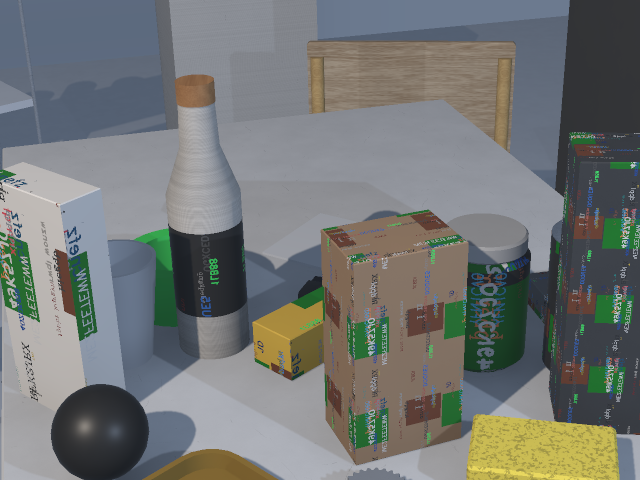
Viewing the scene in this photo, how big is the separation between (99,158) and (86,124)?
10.208 feet

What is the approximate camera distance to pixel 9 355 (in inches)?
35.13

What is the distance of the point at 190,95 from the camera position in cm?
79.6

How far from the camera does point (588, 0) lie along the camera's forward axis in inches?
56.51

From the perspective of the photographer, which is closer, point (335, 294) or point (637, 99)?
point (335, 294)

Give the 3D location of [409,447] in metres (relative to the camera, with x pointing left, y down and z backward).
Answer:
(-0.064, 0.149, -0.757)

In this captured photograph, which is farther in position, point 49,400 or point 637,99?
point 637,99

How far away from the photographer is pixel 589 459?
0.70m

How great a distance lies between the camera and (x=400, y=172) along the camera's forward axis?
1242 millimetres

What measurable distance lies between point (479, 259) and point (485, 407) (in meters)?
0.11

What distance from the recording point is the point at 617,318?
0.73 metres

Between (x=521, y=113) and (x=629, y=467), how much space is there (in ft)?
12.10

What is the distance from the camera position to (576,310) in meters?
0.73

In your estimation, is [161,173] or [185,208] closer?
[185,208]

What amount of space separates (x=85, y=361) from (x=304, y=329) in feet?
0.58

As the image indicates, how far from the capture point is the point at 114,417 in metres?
0.71

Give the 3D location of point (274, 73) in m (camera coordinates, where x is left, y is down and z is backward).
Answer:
(0.120, -0.440, -2.791)
